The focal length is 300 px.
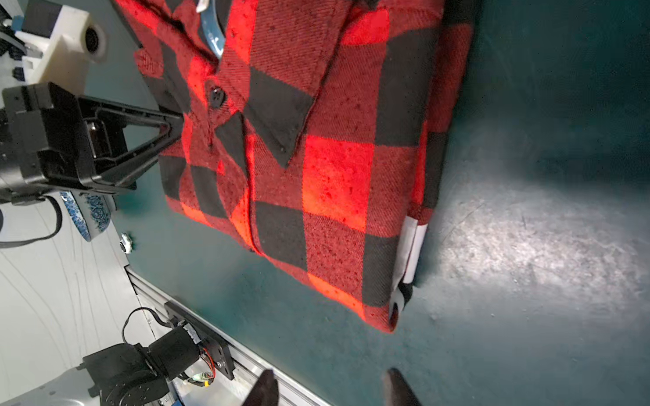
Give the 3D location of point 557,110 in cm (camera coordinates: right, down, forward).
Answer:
(8.7, -3.2, 11.4)

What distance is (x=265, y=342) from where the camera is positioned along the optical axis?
335 millimetres

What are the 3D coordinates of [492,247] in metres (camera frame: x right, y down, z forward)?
(0.081, 0.021, 0.143)

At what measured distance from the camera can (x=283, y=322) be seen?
29.4cm

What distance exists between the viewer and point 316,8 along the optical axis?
12.2 centimetres

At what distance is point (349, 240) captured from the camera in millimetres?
147

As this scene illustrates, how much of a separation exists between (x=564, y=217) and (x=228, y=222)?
18.9cm

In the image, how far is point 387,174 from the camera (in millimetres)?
126

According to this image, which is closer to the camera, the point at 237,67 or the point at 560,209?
the point at 560,209

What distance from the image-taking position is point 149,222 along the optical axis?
46.9 cm

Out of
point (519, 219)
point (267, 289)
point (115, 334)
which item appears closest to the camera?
point (519, 219)

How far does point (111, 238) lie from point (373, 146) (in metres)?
0.74

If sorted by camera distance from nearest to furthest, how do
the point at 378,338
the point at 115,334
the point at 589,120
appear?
1. the point at 589,120
2. the point at 378,338
3. the point at 115,334

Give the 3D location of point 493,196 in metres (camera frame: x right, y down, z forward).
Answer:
(0.077, -0.003, 0.136)

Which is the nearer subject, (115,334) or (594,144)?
(594,144)

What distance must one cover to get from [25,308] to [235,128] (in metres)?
0.70

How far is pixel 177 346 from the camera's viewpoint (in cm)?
44.7

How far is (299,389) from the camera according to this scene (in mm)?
320

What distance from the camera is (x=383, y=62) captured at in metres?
0.12

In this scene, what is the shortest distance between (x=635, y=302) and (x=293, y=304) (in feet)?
0.73

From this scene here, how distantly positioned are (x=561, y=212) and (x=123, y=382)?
49.4 centimetres

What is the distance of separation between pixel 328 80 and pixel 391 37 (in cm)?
3.1
